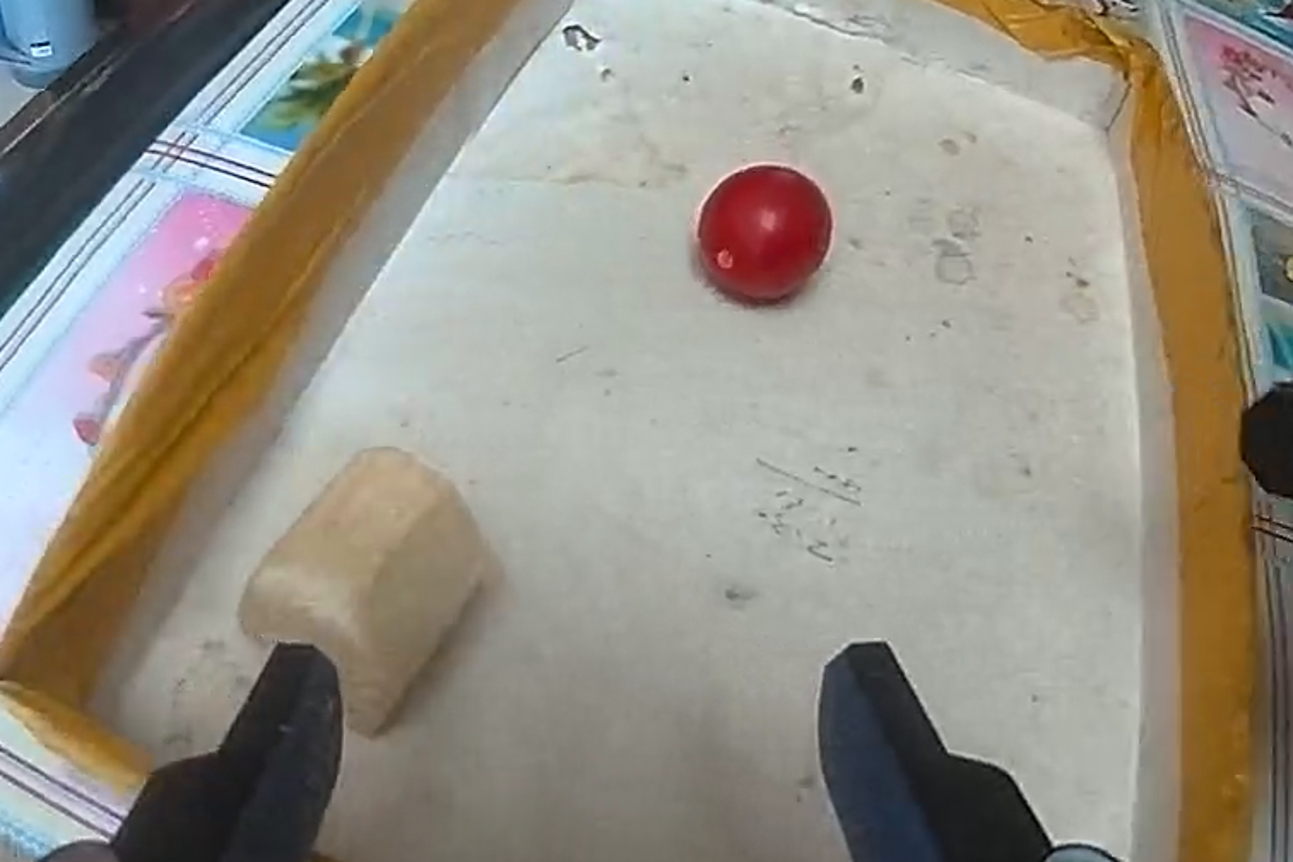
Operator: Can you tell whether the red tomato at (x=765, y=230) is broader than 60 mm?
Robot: no
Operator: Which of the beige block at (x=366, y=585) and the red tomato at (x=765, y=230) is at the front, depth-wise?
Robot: Going with the beige block.
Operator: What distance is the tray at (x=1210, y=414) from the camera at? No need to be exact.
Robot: Its depth is about 20 cm.
